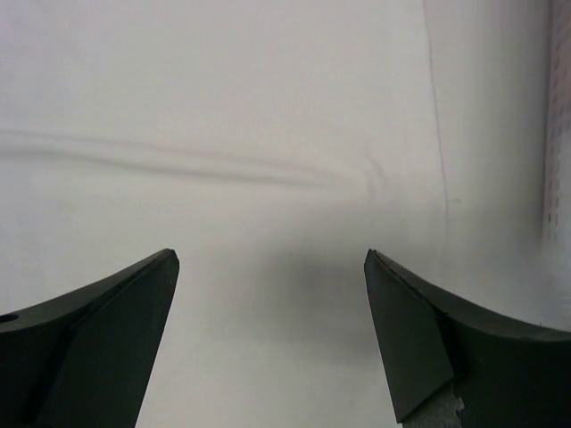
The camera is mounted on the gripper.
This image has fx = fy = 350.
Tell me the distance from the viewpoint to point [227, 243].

Point [227, 243] lies at roughly 260 millimeters from the camera.

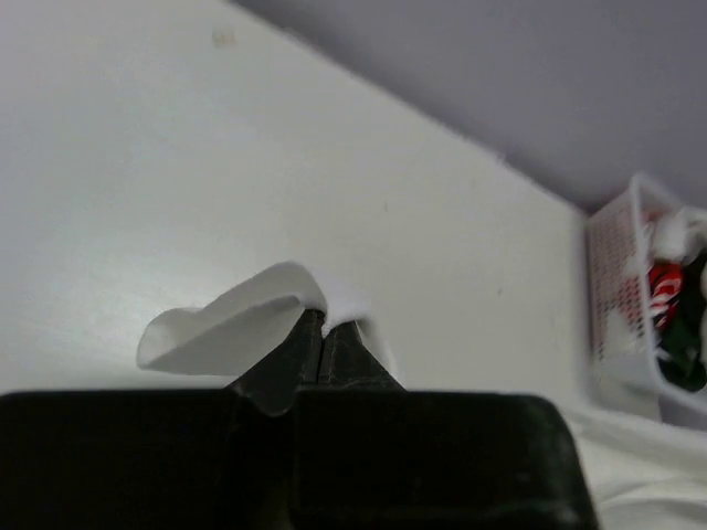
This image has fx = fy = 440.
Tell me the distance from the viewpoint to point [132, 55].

Point [132, 55] lies at roughly 417 millimeters from the camera.

